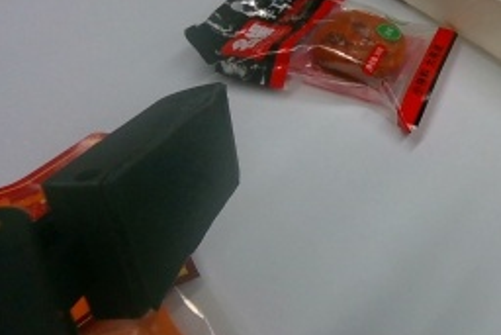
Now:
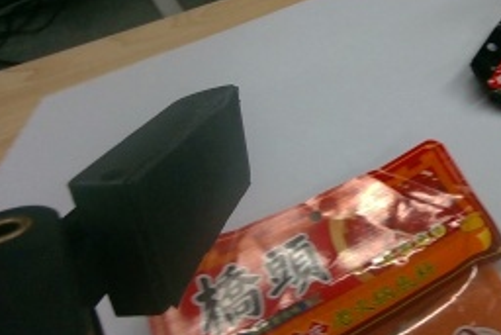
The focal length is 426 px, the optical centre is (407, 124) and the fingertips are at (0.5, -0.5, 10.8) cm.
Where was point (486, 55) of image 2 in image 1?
[219, 17]
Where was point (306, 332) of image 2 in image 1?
out of view
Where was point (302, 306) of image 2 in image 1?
out of view
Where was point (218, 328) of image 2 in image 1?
out of view
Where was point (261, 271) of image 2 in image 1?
out of view
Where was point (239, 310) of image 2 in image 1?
out of view
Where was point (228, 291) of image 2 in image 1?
out of view
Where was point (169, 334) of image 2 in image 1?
out of view
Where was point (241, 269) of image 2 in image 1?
out of view
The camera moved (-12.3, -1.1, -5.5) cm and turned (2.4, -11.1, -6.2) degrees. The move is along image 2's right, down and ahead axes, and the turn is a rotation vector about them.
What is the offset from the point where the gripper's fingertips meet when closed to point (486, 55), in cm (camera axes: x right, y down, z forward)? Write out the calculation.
Same point in image 1: (219, 17)
Lens distortion: small
Without the rotation = (219, 17) rotated by (-2.4, 11.1, 6.2) degrees = (323, 28)
Disparity in x = 323 - 486 = -163 px
Pixels from centre = 323 - 407 = -84 px
Depth = (focal length × move right - pixels from centre × move ahead) / disparity = (426 × (-12.3) - (-84) × (-5.5)) / (-163) = (-5239.8 - 462) / (-163) = -5701.8 / (-163) = 35.0 cm
Right of the camera = (x - centre x) × depth / focal length = (486 - 407) × 35.0 / 426 = 6.5 cm
Down from the camera = (y - centre y) × depth / focal length = (55 - 124) × 35.0 / 426 = -5.7 cm
Offset = (right, down, depth) - fingertips = (6.5, -5.7, 35.0) - (0.5, -0.5, 10.8) = (6.0, -5.2, 24.2) cm
Between the fingers? no
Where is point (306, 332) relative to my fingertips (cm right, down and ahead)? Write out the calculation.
Same point in image 1: out of view, so can't triangulate
Estimated depth ≈ 20.5 cm
Right of the camera = (x - centre x) × depth / focal length = (306 - 407) × 20.5 / 426 = -4.9 cm
Down from the camera = (y - centre y) × depth / focal length = (332 - 124) × 20.5 / 426 = 10.0 cm
Offset = (right, down, depth) - fingertips = (-4.9, 10.0, 20.5) - (0.5, -0.5, 10.8) = (-5.4, 10.5, 9.7) cm
Between the fingers? no
